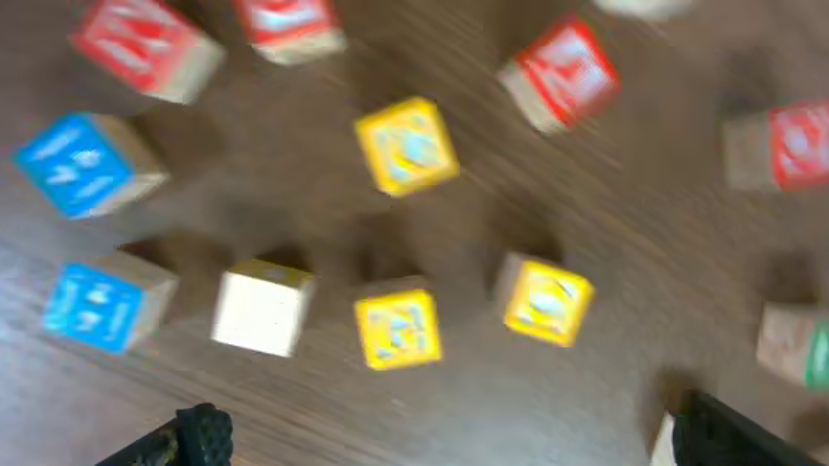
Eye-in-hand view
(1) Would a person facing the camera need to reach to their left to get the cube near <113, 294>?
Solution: no
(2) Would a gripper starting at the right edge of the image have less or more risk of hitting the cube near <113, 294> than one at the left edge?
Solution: less
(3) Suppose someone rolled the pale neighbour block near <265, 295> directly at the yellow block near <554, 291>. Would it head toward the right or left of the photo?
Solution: right
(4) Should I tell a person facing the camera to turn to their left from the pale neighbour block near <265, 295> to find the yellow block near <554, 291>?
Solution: yes
